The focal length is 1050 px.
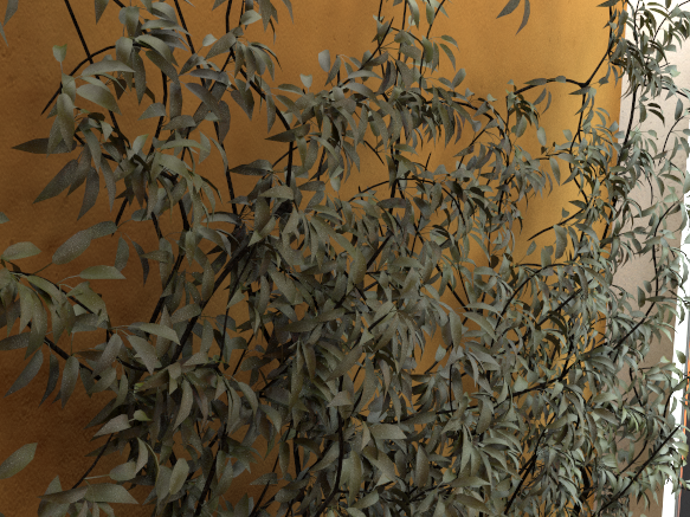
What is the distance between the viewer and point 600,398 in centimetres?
243

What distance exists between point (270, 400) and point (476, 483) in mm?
401

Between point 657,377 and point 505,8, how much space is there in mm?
1447

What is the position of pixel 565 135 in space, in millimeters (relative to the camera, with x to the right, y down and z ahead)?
(627, -350, 2963)

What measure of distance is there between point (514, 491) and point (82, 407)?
39.6 inches

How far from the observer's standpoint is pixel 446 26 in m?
2.72

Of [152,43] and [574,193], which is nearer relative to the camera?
[152,43]

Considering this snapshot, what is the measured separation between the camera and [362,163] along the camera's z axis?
2.48 metres

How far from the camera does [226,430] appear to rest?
1716mm

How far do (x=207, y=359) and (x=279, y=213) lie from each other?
11.9 inches

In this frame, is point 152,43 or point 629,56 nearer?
point 152,43

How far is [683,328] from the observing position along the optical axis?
11.5ft

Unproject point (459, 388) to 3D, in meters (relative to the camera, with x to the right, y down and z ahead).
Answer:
(0.22, 0.25, 1.97)

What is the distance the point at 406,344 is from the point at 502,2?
61.6 inches

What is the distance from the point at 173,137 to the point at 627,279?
7.26ft

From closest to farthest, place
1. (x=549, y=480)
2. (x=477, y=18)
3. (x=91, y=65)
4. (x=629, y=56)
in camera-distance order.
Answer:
(x=91, y=65)
(x=549, y=480)
(x=629, y=56)
(x=477, y=18)

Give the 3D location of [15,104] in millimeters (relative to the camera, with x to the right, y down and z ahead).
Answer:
(-536, -251, 1756)

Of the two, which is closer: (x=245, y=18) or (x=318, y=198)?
(x=245, y=18)

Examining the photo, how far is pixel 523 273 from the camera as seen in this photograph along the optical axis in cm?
276

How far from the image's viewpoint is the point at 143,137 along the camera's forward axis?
1.85 m

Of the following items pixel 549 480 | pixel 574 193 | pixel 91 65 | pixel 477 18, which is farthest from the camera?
pixel 574 193

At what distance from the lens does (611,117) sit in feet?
11.6

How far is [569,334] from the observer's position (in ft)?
9.16
